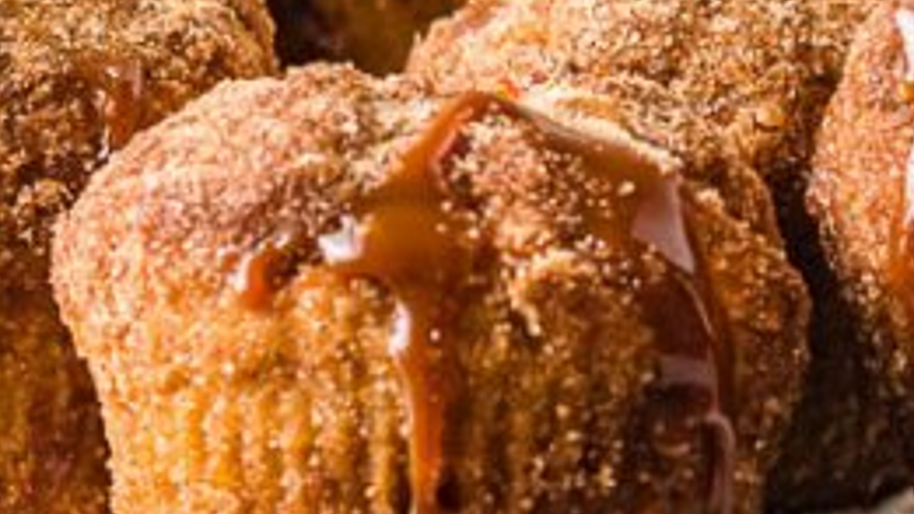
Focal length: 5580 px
Along the camera's viewing axis, the cinnamon sugar muffin at (432, 389) is 0.517 m out.
